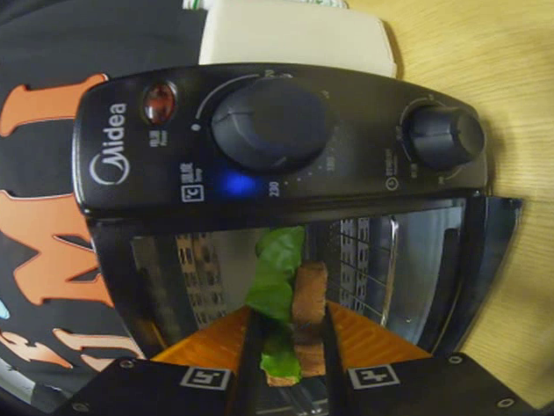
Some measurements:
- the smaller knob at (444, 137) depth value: 9 centimeters
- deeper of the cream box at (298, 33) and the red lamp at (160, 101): The cream box
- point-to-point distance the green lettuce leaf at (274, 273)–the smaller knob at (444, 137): 11 centimeters
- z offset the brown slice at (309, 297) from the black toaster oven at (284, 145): 6 centimeters
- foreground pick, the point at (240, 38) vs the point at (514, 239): The point at (514, 239)
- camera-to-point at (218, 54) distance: 16 centimeters
